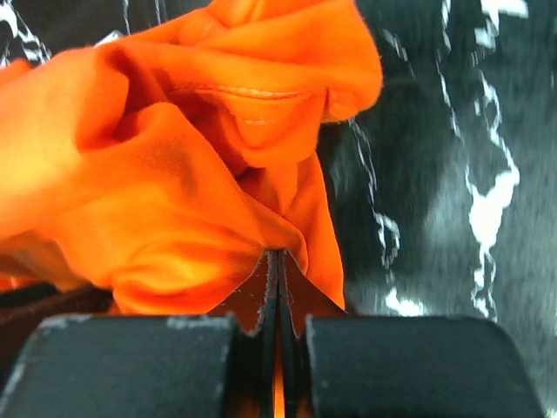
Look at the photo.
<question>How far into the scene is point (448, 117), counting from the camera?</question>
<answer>0.122 metres</answer>
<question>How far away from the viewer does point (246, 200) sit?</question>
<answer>0.121 metres</answer>
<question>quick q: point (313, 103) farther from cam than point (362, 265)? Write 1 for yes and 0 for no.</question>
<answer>0</answer>
